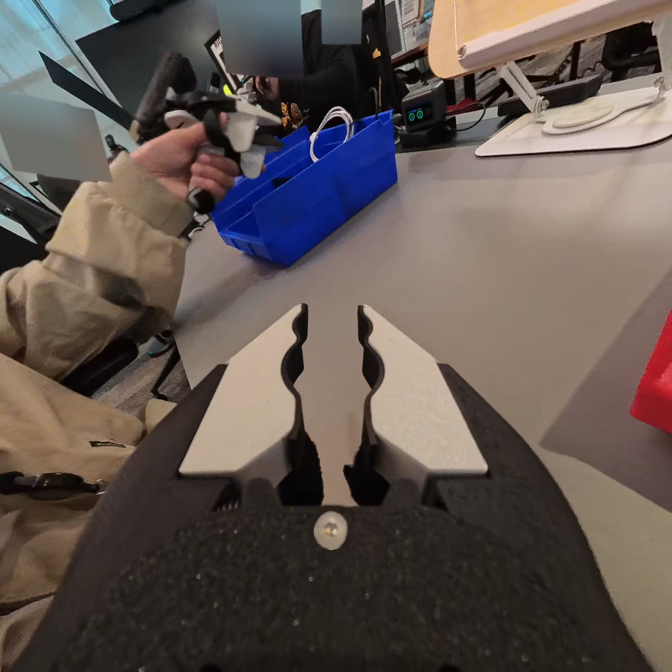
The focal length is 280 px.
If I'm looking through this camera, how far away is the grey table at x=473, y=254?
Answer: 28.7 cm
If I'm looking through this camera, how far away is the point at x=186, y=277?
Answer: 60.6 cm
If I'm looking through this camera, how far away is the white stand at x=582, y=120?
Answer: 36.5 cm
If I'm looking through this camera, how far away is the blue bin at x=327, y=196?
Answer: 42.4 cm
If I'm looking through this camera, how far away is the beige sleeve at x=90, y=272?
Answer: 34.1 cm
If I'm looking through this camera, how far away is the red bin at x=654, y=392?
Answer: 10.9 cm
